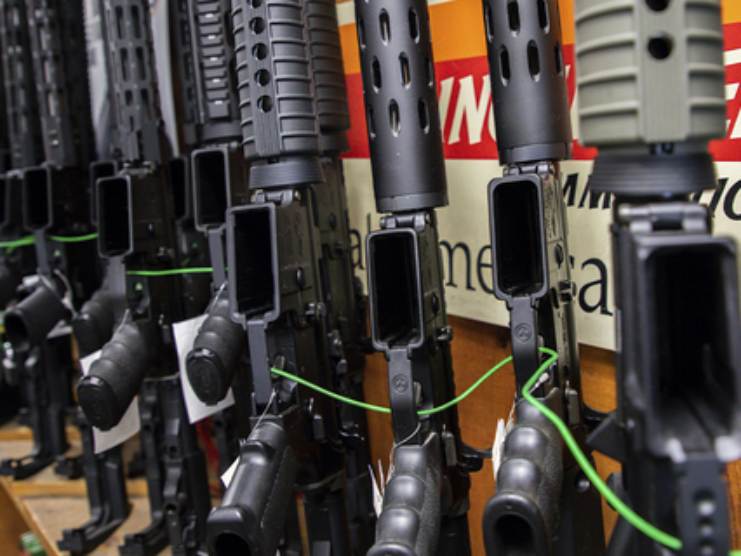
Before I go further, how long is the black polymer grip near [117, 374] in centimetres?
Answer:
9.5 cm
